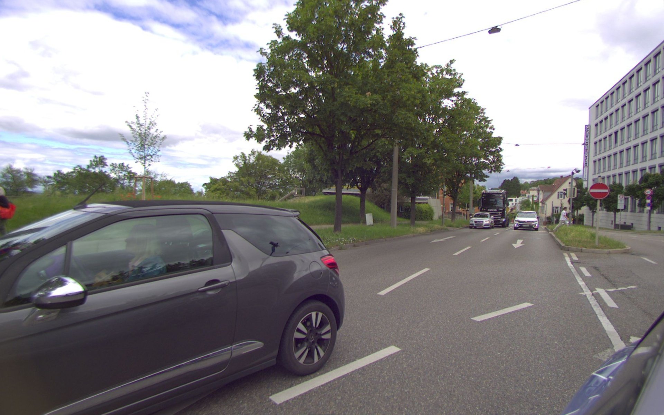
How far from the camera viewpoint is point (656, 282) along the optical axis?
6.83 metres

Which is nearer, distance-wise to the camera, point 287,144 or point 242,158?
point 287,144

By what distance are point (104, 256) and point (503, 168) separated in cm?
3558

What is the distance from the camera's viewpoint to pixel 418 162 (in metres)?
21.2

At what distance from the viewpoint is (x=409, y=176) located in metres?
22.1

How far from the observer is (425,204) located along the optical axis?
140ft

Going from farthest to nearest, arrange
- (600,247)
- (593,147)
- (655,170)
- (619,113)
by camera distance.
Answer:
(593,147) > (619,113) > (655,170) > (600,247)

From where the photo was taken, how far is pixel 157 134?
1451 cm

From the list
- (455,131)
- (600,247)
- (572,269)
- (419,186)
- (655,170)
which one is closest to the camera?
(572,269)

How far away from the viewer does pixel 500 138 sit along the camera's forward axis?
3162cm

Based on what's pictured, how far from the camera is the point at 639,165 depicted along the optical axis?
154 ft

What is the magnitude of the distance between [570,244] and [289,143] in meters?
10.8

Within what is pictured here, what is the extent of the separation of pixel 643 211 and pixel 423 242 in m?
49.1

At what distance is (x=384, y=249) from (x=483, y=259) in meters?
3.16

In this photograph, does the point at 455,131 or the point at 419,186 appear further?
the point at 455,131

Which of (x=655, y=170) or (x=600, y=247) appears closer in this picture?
(x=600, y=247)

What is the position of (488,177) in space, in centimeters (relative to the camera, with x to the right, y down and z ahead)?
(1550, -238, 3307)

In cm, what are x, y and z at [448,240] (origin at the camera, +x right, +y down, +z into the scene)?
(538, 160, 1532)

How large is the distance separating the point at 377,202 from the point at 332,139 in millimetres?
29151

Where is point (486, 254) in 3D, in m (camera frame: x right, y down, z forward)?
(4.99, 1.53, 10.81)

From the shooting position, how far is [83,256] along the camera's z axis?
2.96m

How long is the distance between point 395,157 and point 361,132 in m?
6.00

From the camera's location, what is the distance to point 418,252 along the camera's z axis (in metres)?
10.7
